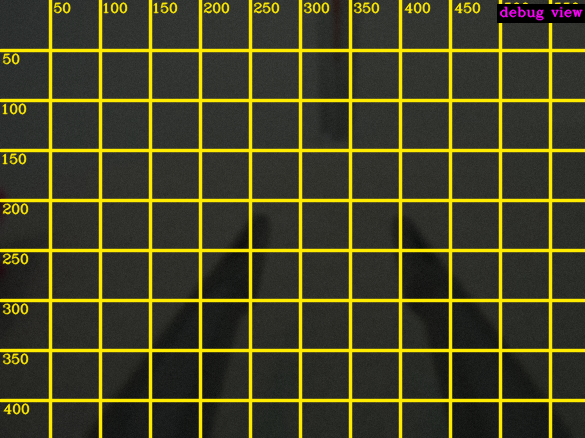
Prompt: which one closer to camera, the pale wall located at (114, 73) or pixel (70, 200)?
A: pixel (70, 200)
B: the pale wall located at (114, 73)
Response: A

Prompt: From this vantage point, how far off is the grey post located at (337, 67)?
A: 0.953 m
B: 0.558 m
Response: B

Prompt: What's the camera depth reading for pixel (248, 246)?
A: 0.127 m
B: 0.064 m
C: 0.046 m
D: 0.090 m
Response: D

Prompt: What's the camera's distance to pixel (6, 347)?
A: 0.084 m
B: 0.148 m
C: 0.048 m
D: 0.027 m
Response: B

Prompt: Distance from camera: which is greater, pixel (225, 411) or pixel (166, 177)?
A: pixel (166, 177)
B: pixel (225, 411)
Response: A

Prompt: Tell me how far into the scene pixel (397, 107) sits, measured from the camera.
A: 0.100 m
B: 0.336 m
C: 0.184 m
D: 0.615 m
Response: D

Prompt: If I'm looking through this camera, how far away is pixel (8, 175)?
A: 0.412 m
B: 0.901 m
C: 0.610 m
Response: C

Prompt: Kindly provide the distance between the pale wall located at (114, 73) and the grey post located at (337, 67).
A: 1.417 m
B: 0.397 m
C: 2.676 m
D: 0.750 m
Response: B

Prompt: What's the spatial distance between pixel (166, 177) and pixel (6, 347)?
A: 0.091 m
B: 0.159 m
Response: B

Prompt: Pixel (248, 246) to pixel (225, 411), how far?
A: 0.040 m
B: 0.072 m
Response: B

